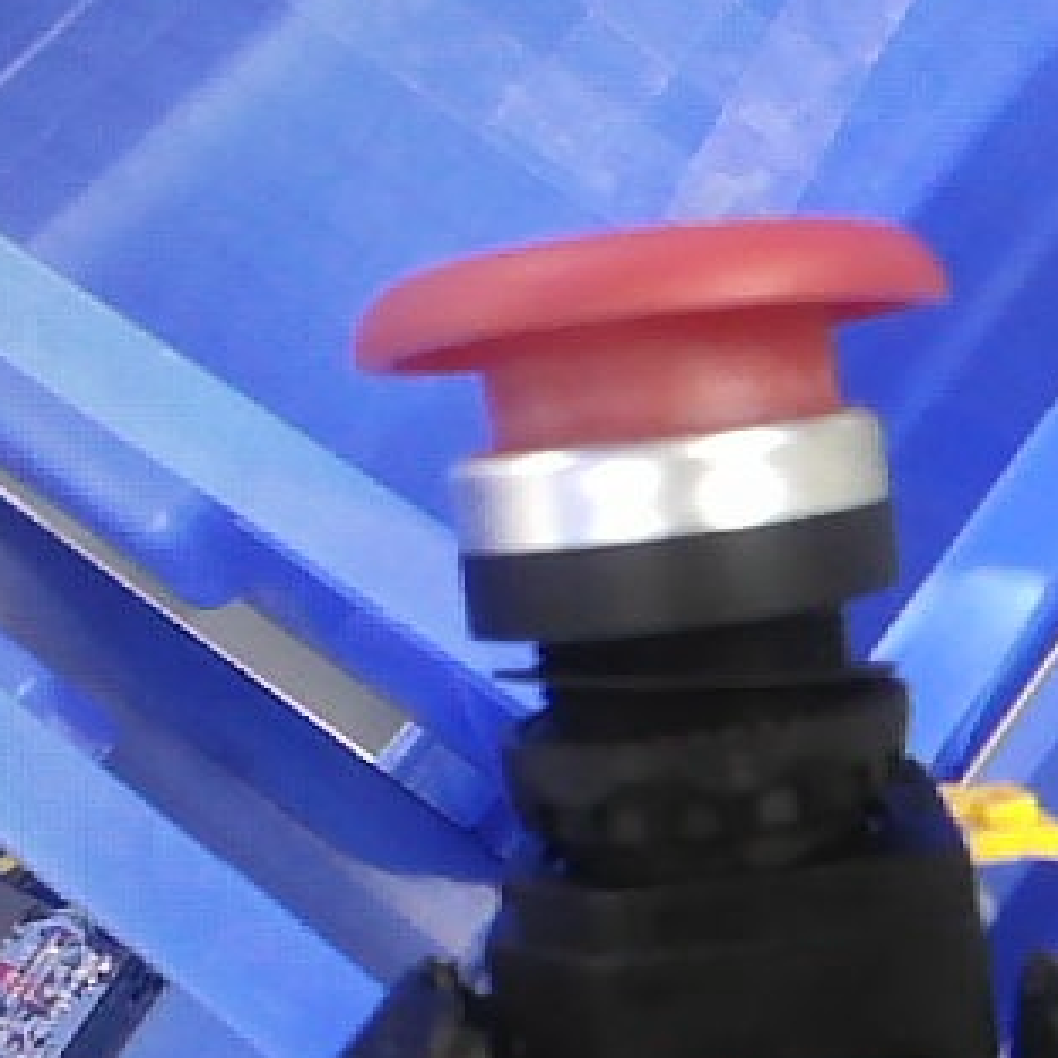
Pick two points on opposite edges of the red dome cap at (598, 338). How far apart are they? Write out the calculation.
True size ≈ 3.8 cm
Edges: (362, 365), (918, 303)
Apparent size = sqrt((918 - 362)^2 + (365 - 303)^2) = 559 px
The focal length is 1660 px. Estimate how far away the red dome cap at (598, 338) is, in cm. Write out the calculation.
Depth = focal length * true size / apparent size = 1660 * 3.8 / 559 = 11.3 cm
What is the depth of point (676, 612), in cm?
10.8
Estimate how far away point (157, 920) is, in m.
0.21
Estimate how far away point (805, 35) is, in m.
0.46
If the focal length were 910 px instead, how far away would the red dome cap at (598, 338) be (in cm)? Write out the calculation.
Depth = focal length * true size / apparent size = 910 * 3.8 / 559 = 6.2 cm
